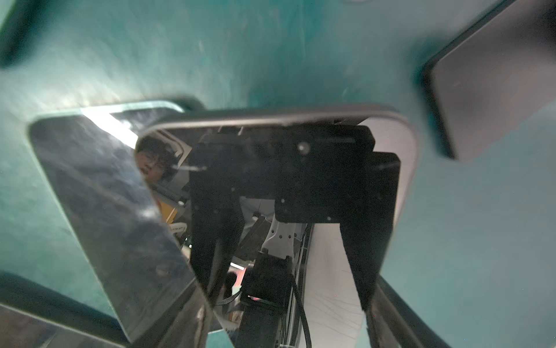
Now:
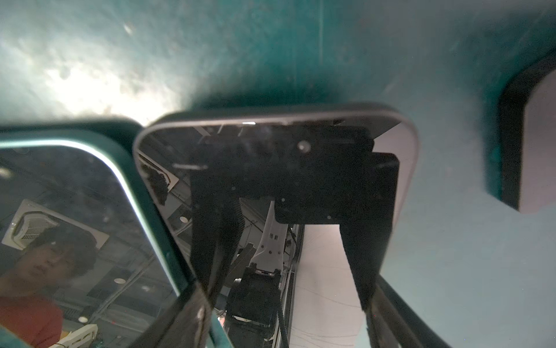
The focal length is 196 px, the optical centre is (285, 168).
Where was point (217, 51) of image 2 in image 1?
[246, 56]
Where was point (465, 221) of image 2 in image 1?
[425, 176]
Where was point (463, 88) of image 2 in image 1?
[395, 73]
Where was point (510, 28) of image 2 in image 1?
[414, 37]
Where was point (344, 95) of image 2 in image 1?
[321, 80]
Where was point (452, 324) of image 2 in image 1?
[445, 290]
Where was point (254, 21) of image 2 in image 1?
[266, 40]
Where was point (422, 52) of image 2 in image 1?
[364, 53]
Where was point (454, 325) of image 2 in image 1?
[448, 292]
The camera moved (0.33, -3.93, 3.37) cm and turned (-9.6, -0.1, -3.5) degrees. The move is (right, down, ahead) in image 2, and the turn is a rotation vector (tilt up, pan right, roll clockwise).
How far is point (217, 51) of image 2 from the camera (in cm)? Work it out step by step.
Match in image 1: (246, 56)
Lens distortion: small, but non-square pixels can throw off triangulation
Estimated depth ~ 5.6 cm
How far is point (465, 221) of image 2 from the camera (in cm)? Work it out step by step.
Match in image 1: (425, 176)
Lens distortion: small
With the camera's turn undone = (425, 176) rotated by (9.6, 0.1, 3.5) degrees = (426, 152)
Parallax in y = 152 - 221 = -69 px
Pixels from centre = 152 - 168 = -16 px
Depth = (focal length * move down - pixels from centre * move ahead) / parallax = (196 * (-3.93) - (-16) * 3.37) / (-69) = (-770.28 - (-53.92)) / (-69) = -716.36 / (-69) = 10.4 cm
